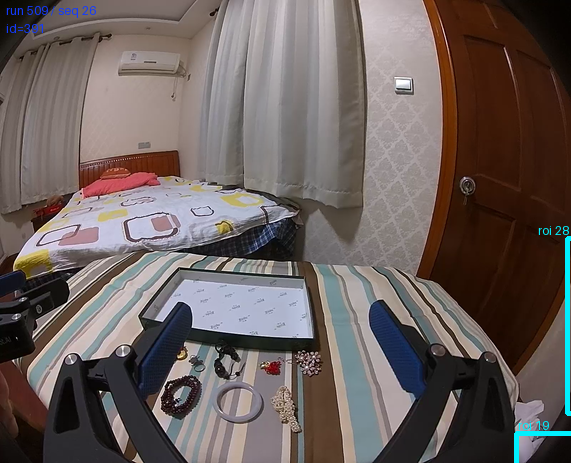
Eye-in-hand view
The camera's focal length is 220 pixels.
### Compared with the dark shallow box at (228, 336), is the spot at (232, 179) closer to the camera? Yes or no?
no

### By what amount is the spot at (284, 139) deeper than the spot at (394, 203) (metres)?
0.204 metres

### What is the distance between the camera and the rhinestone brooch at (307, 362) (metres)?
0.318 metres

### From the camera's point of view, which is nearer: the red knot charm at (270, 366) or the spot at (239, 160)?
the red knot charm at (270, 366)

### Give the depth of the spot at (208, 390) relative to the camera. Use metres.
0.262 metres

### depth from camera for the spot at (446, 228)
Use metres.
0.688 metres

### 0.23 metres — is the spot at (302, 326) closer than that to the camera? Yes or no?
no

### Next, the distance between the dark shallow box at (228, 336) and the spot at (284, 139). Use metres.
1.014 metres

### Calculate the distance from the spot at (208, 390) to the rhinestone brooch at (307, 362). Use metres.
0.165 metres

